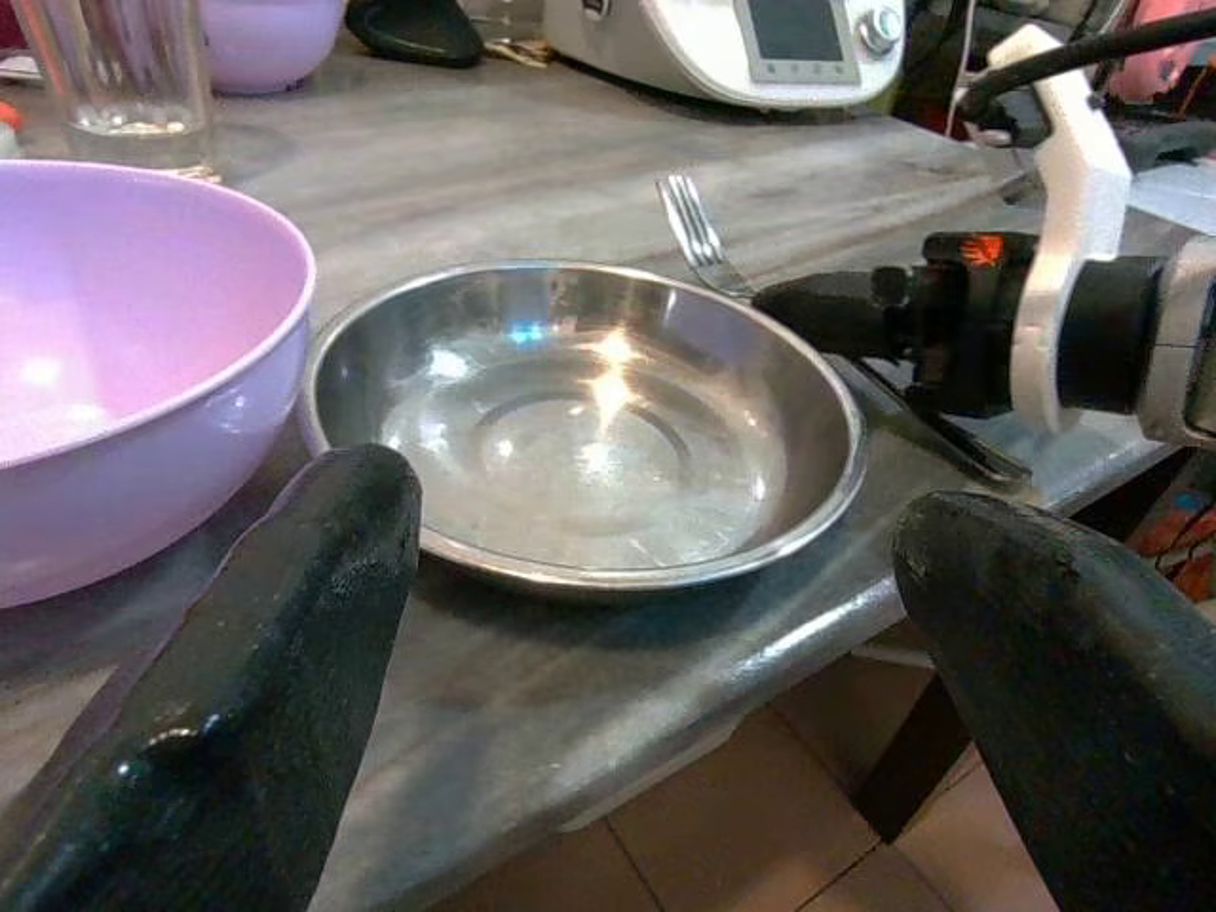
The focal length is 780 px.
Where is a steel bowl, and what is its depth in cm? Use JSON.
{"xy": [614, 432], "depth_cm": 24.6}
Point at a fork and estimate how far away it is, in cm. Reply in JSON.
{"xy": [690, 223], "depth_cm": 35.7}
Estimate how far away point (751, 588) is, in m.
0.202
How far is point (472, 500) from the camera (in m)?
0.211
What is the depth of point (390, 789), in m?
0.149
